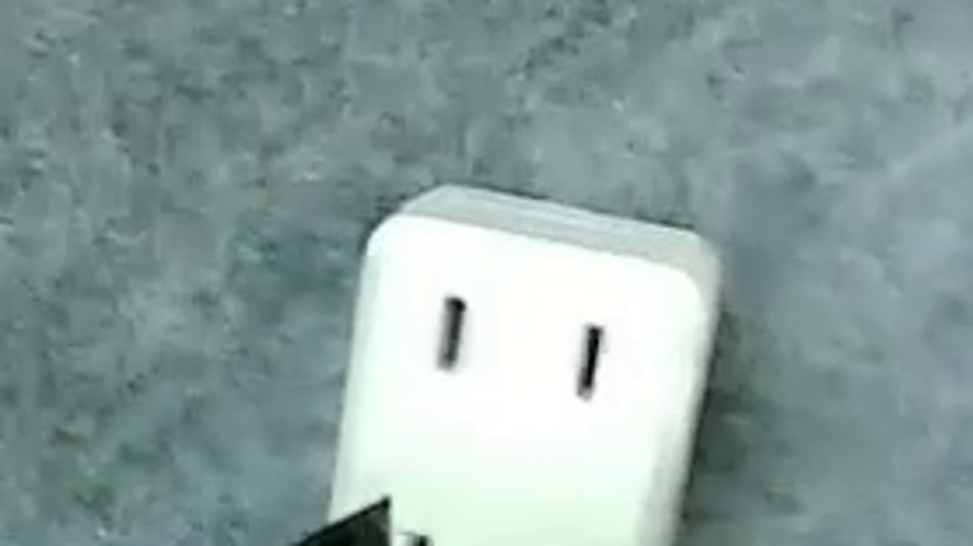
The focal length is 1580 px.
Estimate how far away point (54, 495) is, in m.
0.167
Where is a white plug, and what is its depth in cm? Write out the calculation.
Location: (533, 337)
Endpoints: (336, 468), (673, 532)
Apparent size = √((673 − 336)² + (532 − 468)²) = 343 px
Physical size ≈ 2.9 cm
Depth = focal length × physical size / apparent size = 1580 × 2.9 / 343 = 13.4 cm
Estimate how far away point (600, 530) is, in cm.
13.2
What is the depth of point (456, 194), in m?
0.145
